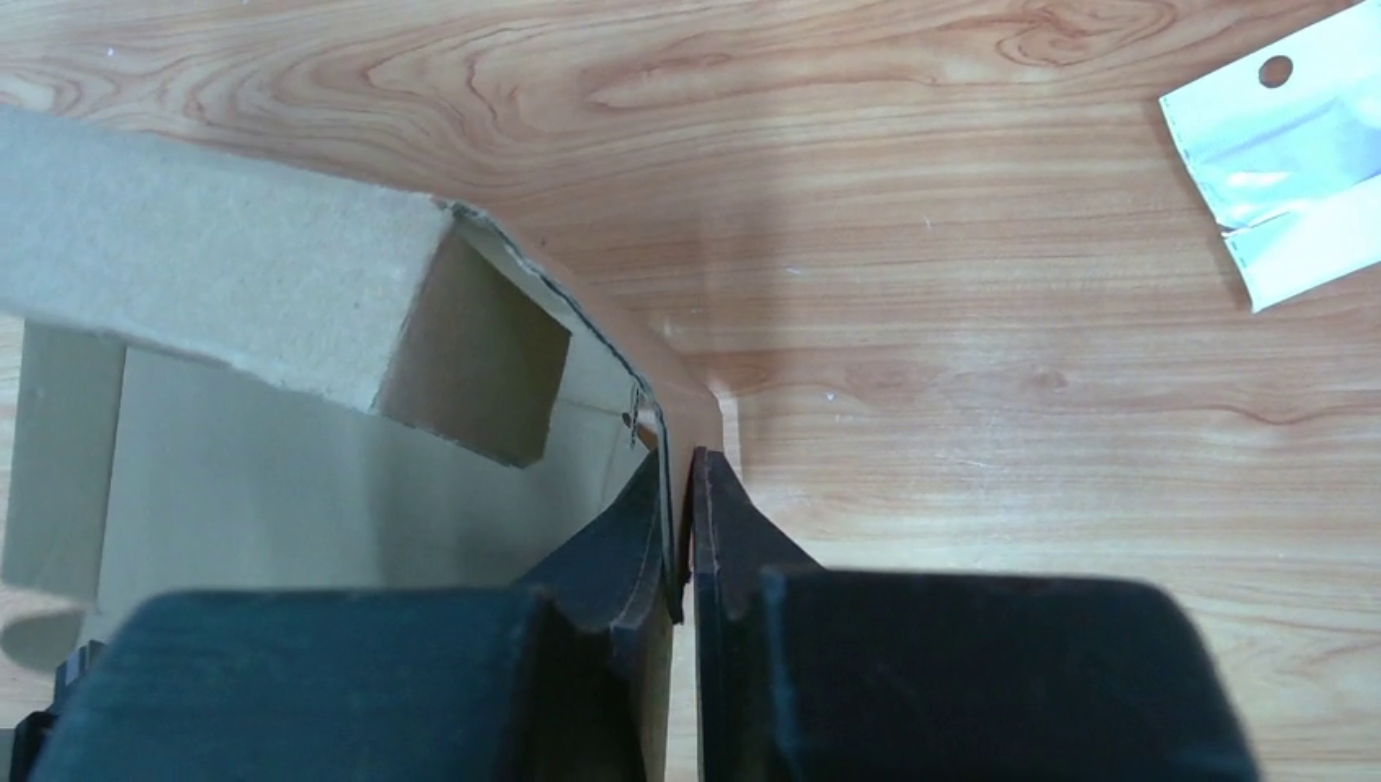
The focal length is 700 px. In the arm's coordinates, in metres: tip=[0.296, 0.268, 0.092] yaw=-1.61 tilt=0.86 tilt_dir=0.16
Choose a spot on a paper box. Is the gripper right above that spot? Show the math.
Paper box: at (280, 468)
Going straight down, the gripper lands at: (721, 433)
Error right in the picture ~ -0.158 m
Error up in the picture ~ -0.014 m
Picture right, in the arm's axes = (cos(yaw), sin(yaw)) = (cos(-1.61), sin(-1.61)) = (-0.039, -0.999)
Picture up, in the arm's axes = (-sin(yaw), cos(yaw)) = (0.999, -0.039)
Move = error right * picture right + error up * picture up = -0.158 * (-0.039, -0.999) + (-0.014) * (0.999, -0.039) = (-0.008, 0.158) m
Target = tip + move = (0.296, 0.268) + (-0.008, 0.158) = (0.288, 0.426) m
Length of the move = sqrt((-0.008)**2 + 0.158**2) = 0.158 m
Lined up (within 0.02 m)? 0.158 >= 0.02, so no
